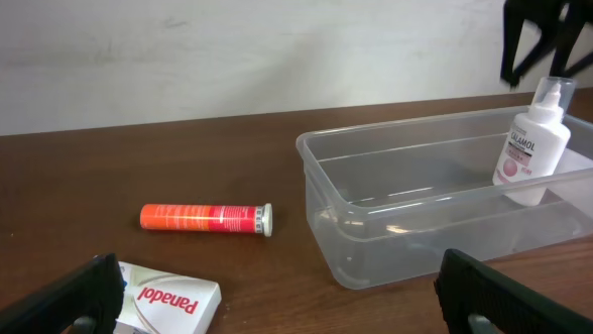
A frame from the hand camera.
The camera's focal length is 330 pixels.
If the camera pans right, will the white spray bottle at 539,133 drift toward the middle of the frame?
yes

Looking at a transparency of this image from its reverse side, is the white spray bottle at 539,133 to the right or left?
left

